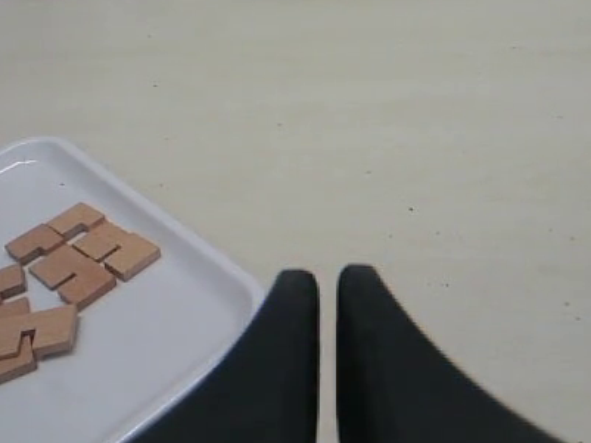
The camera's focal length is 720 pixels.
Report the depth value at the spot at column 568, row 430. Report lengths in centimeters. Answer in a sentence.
Looking through the camera, the spot at column 568, row 430 is about 30 centimeters away.

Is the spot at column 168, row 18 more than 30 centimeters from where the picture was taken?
Yes.

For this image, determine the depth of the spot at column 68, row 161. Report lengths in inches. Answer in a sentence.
The z-distance from the camera to the spot at column 68, row 161 is 19 inches.

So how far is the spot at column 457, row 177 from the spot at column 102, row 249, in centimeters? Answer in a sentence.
The segment joining the spot at column 457, row 177 and the spot at column 102, row 249 has a length of 21 centimeters.

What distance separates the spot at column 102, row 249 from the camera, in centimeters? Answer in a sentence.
The distance between the lens and the spot at column 102, row 249 is 42 centimeters.

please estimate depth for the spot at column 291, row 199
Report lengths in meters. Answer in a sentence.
The distance from the camera to the spot at column 291, row 199 is 0.44 meters.

